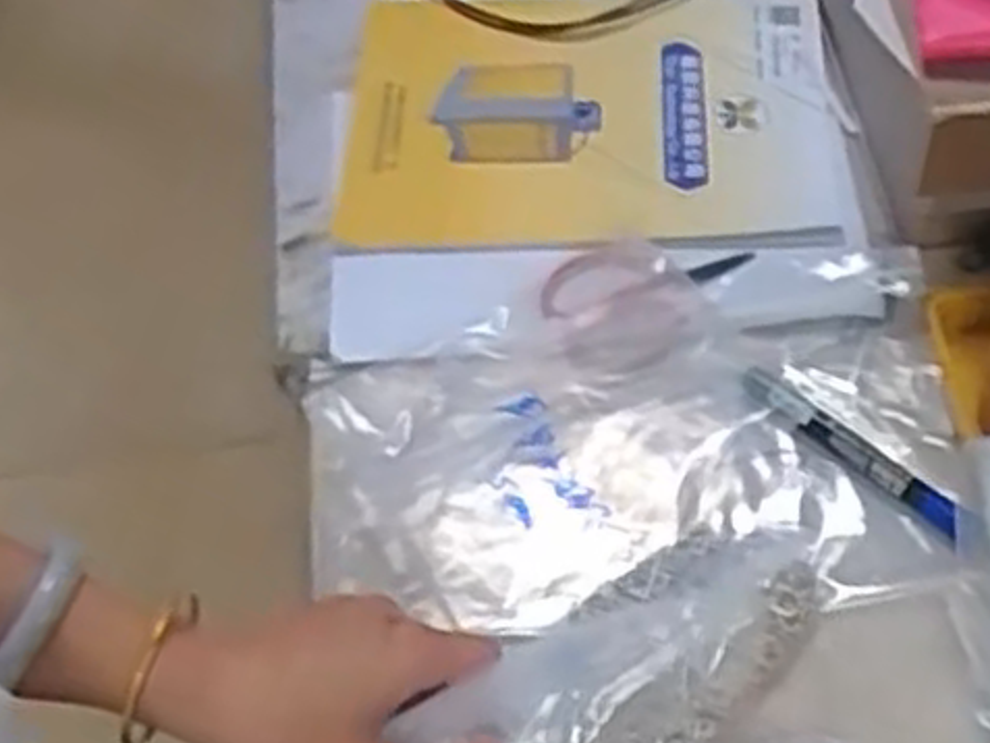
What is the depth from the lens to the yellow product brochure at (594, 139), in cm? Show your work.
Opposite edges: (345, 129), (840, 123)
Real size parallel to the image plane ≈ 29.8 cm
Size in pixels = sqrt((840 - 345)^2 + (129 - 123)^2) = 495 px
Focal length ≈ 1410 px
Distance = focal length * real size / size in pixels = 1410 * 29.8 / 495 = 84.9 cm
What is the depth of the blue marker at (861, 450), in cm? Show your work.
Opposite edges: (744, 373), (959, 527)
Real size parallel to the image plane ≈ 13.1 cm
Size in pixels = sqrt((959 - 744)^2 + (527 - 373)^2) = 264 px
Distance = focal length * real size / size in pixels = 1410 * 13.1 / 264 = 70.0 cm
